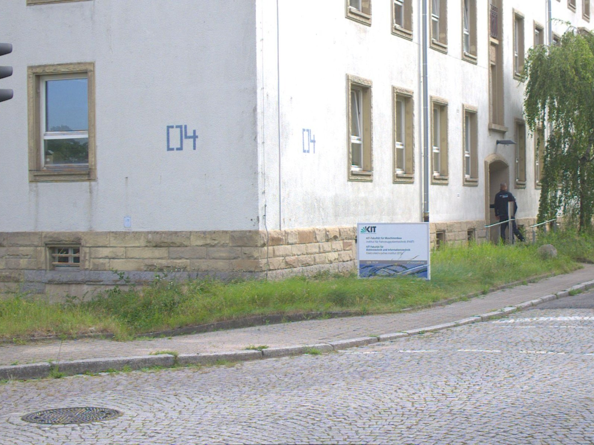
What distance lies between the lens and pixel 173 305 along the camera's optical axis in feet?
69.9

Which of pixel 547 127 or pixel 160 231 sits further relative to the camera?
pixel 547 127

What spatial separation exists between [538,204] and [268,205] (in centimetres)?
2093

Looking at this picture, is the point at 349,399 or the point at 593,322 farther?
the point at 593,322

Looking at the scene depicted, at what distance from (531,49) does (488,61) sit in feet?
19.4

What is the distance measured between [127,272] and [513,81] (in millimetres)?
19290

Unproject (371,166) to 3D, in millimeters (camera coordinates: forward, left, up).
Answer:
(28336, -1668, 1237)

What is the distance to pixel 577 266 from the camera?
95.3 feet

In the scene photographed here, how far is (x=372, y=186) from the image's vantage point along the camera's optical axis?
27.8m

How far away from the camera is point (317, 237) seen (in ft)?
81.8

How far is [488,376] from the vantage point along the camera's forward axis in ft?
38.4

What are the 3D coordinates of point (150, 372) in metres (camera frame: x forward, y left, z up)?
(13.32, 1.53, -1.56)

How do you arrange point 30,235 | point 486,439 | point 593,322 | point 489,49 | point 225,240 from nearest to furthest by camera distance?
point 486,439
point 593,322
point 225,240
point 30,235
point 489,49

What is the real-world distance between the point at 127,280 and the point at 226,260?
211cm

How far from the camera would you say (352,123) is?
2677cm

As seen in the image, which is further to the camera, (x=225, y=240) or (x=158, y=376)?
(x=225, y=240)

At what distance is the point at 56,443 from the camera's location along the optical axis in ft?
28.2

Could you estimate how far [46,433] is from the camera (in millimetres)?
8954

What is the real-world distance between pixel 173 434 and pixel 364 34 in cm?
1939

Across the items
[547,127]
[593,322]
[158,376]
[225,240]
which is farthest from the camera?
[547,127]

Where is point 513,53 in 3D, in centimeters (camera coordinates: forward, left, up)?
(3920, -669, 519)

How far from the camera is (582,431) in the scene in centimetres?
874

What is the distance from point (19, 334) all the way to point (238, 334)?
3394 mm
